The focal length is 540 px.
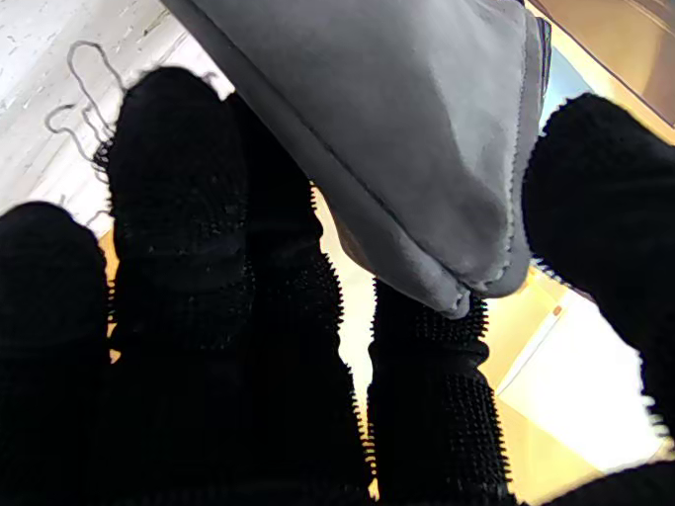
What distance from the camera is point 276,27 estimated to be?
3.61 inches

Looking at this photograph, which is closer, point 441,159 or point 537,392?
point 441,159

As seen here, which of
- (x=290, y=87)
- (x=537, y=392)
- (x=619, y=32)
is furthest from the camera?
(x=619, y=32)

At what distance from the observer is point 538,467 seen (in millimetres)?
569

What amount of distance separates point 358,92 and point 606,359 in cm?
60.0

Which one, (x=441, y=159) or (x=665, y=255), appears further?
(x=441, y=159)

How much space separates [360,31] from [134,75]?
250 mm

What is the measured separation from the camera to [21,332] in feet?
0.257

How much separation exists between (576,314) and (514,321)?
74 millimetres

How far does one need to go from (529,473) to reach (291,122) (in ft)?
1.848

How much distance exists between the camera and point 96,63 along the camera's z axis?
264mm

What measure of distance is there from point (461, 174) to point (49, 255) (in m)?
0.074

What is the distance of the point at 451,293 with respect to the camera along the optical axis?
0.109m

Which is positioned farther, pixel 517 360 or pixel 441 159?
pixel 517 360

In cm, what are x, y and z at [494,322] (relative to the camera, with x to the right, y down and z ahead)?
(16.4, 7.2, 59.3)

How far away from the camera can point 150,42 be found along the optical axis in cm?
28.9

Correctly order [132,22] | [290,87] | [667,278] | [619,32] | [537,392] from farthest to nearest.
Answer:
[619,32], [537,392], [132,22], [290,87], [667,278]

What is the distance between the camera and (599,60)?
0.717 m

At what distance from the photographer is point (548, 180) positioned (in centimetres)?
7.6

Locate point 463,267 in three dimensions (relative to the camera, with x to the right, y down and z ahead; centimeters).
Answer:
(2.4, 0.2, 10.7)

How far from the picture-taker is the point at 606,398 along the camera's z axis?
599 mm

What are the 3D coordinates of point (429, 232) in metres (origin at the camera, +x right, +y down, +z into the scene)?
(0.017, -0.004, 0.103)
